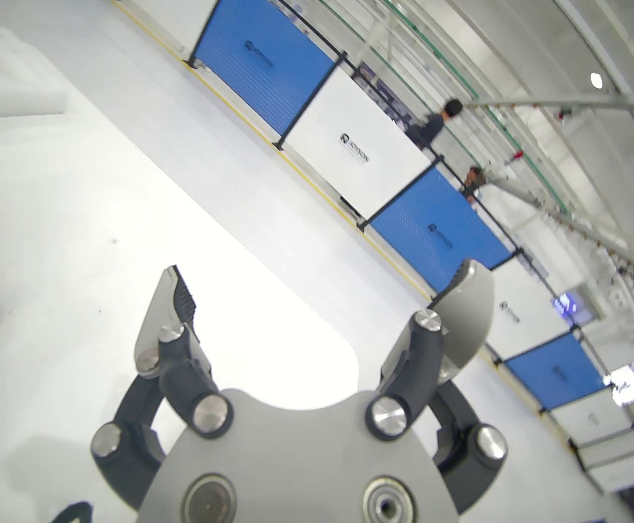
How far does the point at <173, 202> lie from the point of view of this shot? 0.44 m.
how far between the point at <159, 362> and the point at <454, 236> 3.27 m.
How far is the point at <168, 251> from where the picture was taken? 0.37 m.
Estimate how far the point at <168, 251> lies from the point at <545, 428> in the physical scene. 5.22 m.
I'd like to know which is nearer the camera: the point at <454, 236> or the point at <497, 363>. The point at <454, 236>.
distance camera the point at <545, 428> 2.99 m.
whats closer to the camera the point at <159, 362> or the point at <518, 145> The point at <159, 362>.
